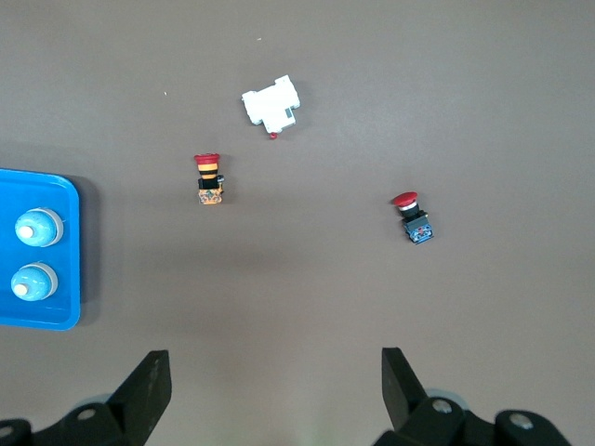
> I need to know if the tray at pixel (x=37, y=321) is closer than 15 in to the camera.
No
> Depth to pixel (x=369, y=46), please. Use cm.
53.8
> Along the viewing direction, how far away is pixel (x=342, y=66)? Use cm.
54.4
